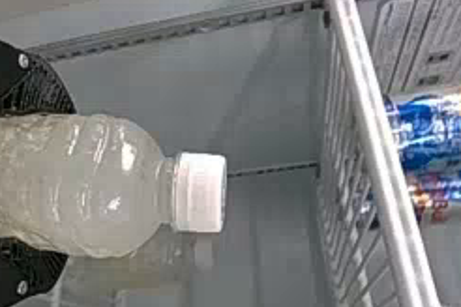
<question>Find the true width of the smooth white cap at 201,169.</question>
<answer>roughly 0.019 m</answer>
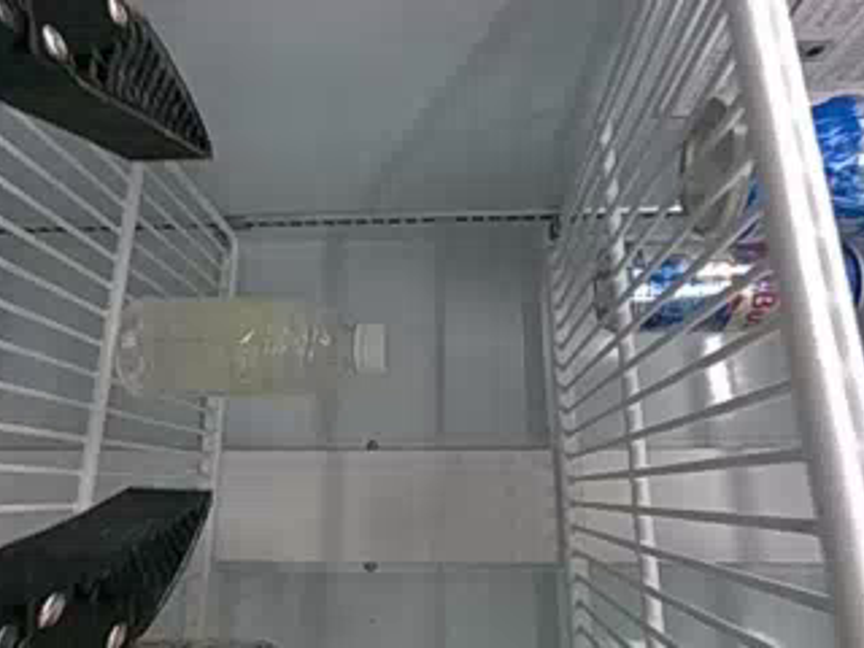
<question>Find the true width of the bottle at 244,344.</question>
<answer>roughly 0.053 m</answer>
